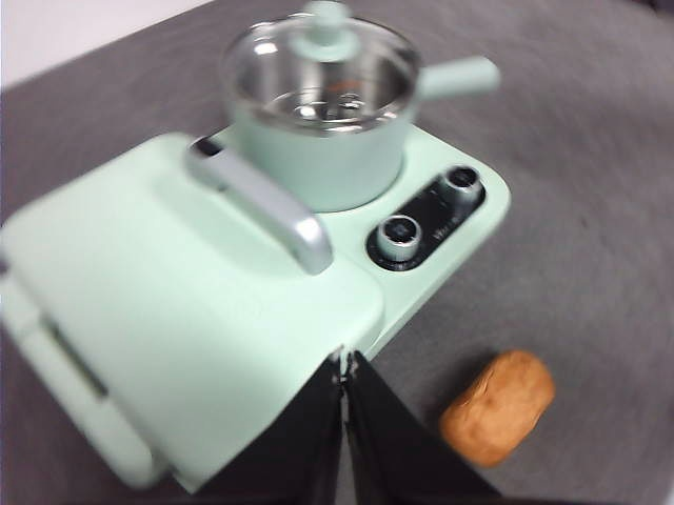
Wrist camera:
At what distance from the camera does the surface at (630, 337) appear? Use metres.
0.404
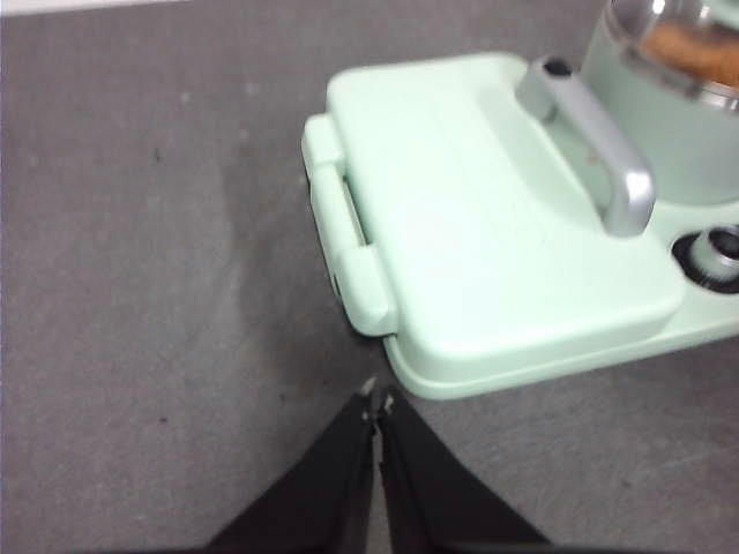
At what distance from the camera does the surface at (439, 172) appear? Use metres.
0.336
